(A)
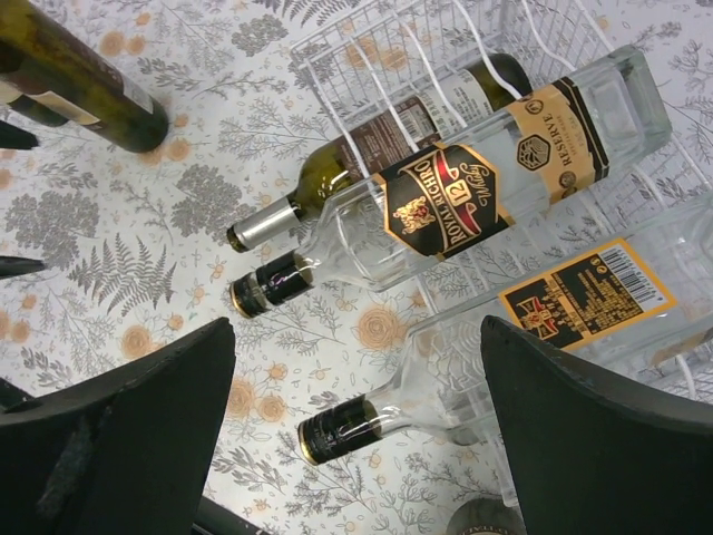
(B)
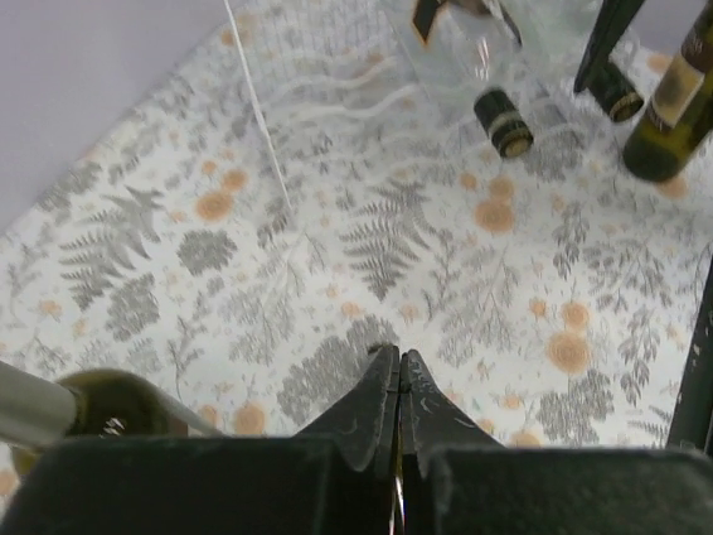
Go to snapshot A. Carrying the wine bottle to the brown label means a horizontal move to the right in the frame.
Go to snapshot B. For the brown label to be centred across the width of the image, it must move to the left.
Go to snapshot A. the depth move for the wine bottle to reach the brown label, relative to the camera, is closer
